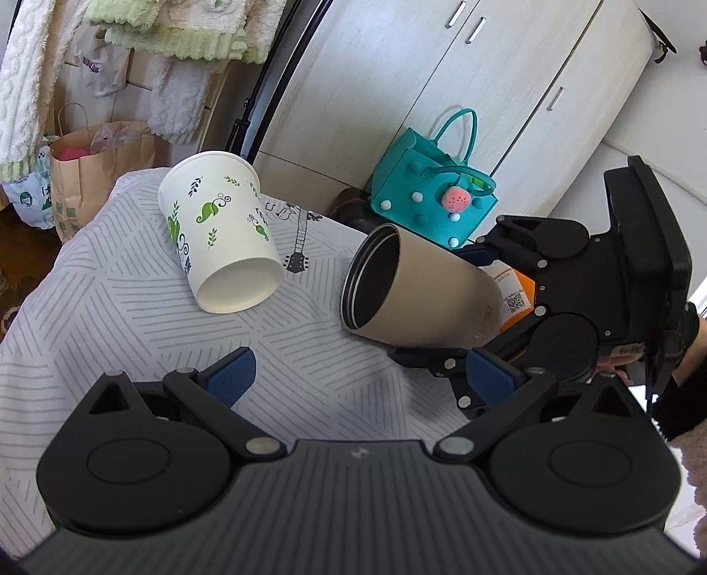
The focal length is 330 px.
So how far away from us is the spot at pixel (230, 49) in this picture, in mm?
455 millimeters
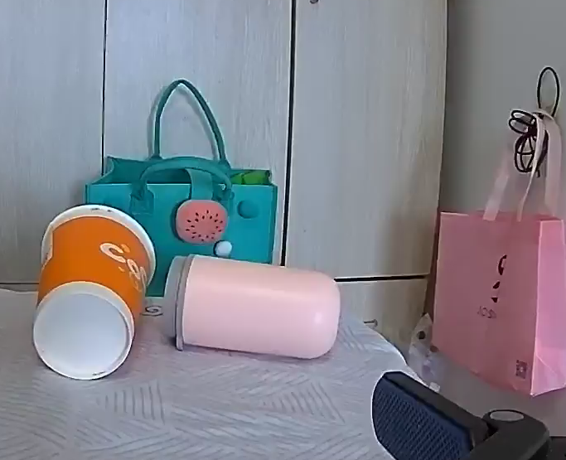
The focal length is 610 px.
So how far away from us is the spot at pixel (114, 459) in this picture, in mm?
268 millimeters
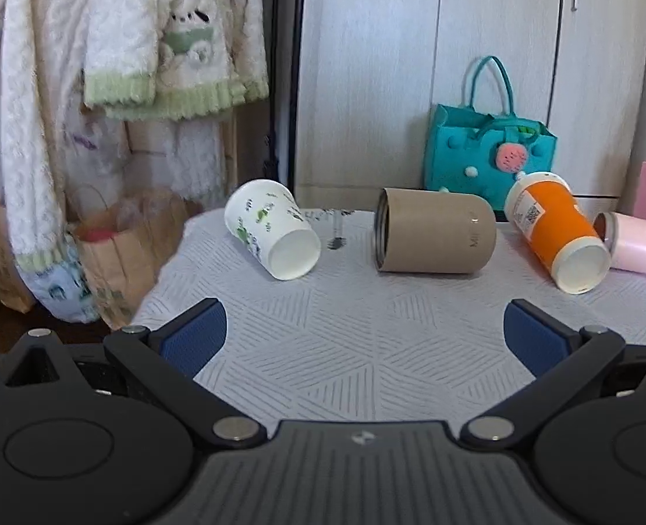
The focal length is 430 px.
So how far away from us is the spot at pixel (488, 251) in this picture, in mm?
370 millimeters
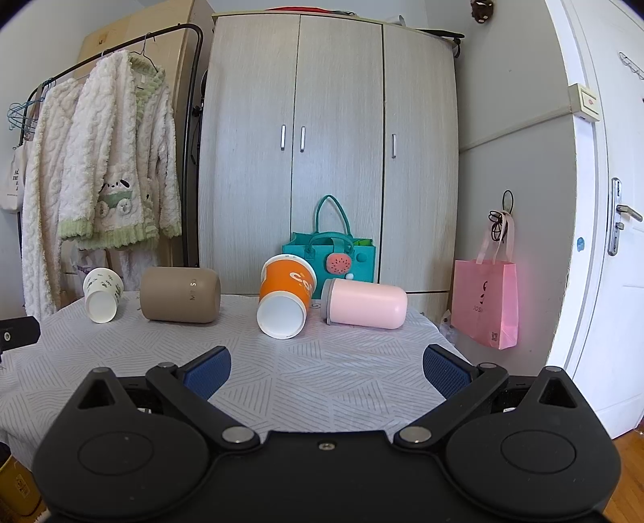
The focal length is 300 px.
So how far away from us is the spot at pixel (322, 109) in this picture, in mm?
1005 millimeters
